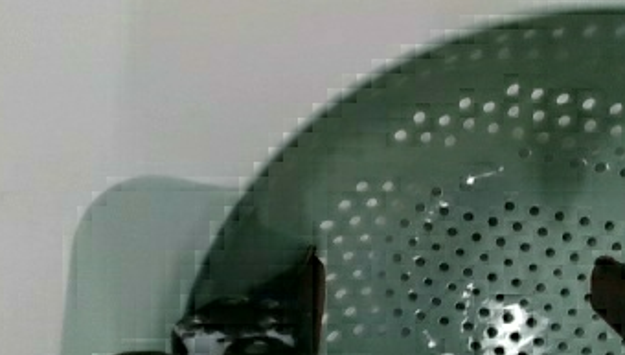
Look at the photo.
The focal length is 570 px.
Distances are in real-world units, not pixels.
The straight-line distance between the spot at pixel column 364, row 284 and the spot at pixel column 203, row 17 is 9.5 centimetres.
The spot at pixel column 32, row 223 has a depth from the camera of 16.3 centimetres.
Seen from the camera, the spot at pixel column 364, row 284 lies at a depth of 18.0 centimetres.
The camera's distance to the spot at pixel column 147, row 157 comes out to 16.5 centimetres.
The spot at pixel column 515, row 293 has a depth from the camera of 18.0 centimetres.
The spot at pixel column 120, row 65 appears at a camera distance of 16.6 centimetres.
